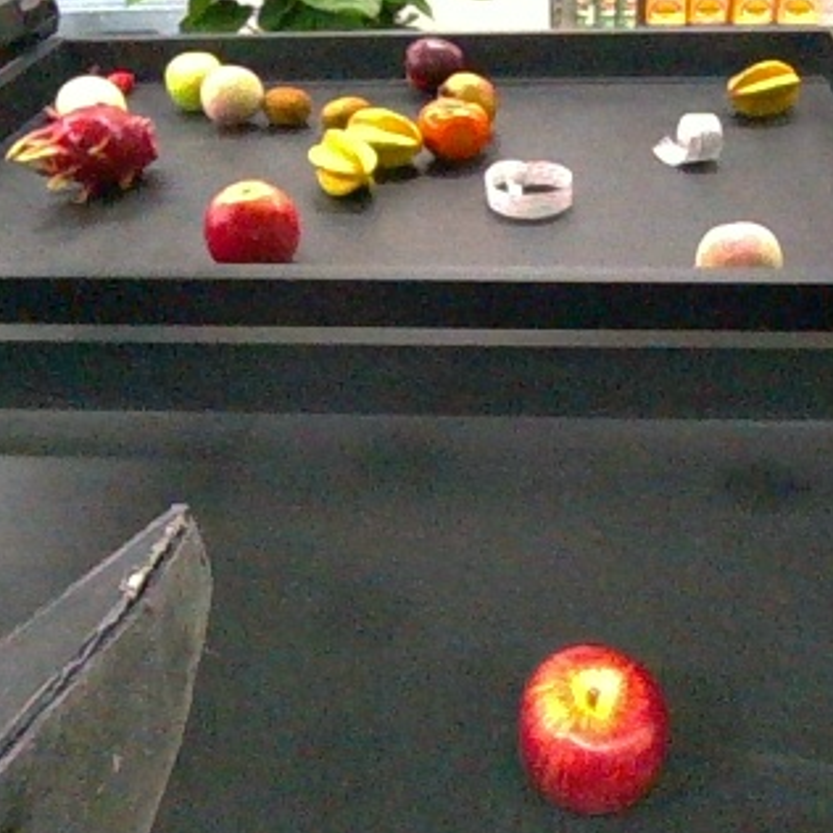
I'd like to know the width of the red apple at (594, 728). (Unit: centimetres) My estimate is 7.5 centimetres.
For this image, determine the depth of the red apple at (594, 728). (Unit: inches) Looks like 20.4 inches.
